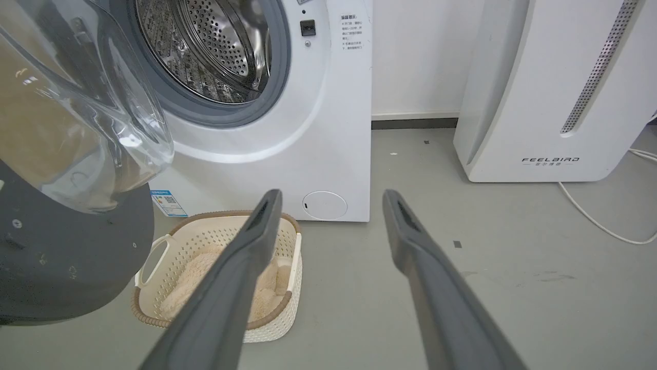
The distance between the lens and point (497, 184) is 75.1 cm.
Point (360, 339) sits 48.7 cm from the camera.
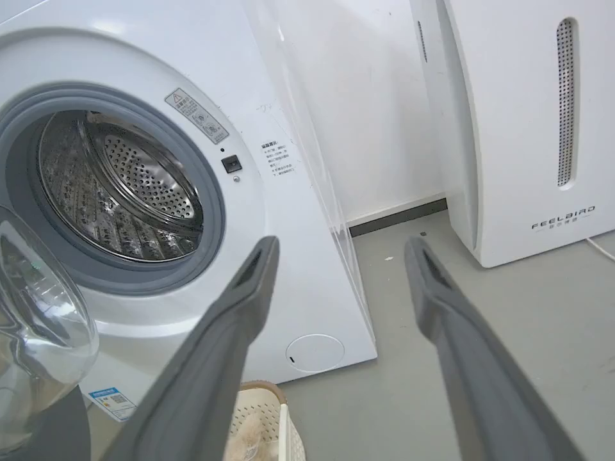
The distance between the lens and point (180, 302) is 59.1 cm.
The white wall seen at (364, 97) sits 84.3 cm from the camera.
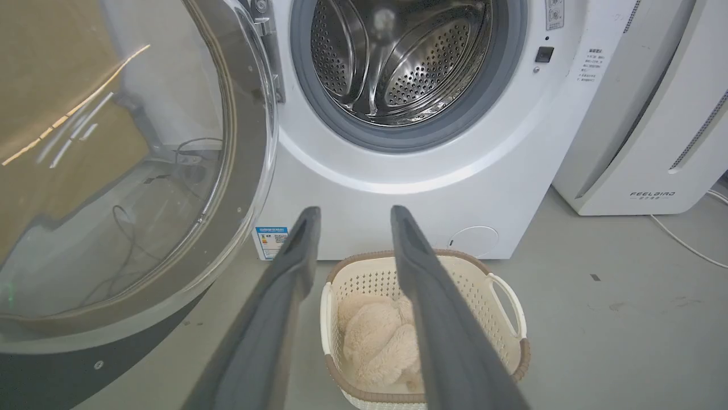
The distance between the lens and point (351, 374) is 40.1 cm.
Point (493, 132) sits 48.1 cm from the camera.
